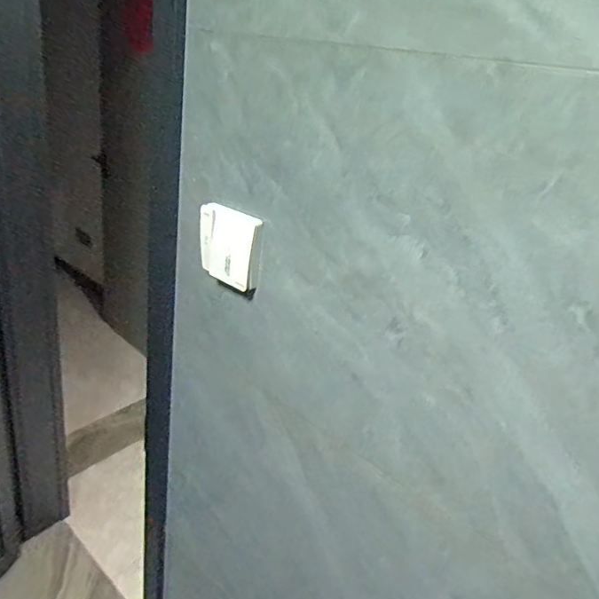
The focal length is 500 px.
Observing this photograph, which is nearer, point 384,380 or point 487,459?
point 487,459

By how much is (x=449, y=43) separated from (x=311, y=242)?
0.733 ft

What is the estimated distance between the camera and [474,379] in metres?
0.44

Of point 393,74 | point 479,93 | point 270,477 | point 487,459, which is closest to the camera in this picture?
point 479,93

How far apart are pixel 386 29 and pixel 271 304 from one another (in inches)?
12.31

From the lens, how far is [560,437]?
409 mm

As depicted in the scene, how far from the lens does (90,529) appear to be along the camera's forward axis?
5.624ft

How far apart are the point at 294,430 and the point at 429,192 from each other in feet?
1.12

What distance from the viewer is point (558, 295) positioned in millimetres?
380

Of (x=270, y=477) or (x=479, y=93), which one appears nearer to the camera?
(x=479, y=93)

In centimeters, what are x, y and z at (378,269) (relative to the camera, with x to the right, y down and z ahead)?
(7.5, -2.9, 47.6)

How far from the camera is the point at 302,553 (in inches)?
26.61

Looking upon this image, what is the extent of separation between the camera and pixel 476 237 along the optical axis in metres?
0.41

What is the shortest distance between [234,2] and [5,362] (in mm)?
1303

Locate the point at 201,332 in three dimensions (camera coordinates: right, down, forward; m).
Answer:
(-0.138, 0.046, 0.705)

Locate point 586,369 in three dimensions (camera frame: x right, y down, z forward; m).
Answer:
(0.212, 0.051, 0.382)

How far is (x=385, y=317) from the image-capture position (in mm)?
487

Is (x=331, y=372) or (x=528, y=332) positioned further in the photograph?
(x=331, y=372)

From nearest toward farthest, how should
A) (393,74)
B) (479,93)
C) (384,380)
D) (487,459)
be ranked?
(479,93) → (393,74) → (487,459) → (384,380)

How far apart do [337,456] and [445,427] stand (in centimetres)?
15.5

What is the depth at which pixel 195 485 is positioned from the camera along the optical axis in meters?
0.80

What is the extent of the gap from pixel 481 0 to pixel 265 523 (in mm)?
669

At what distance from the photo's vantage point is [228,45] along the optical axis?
52.3 cm
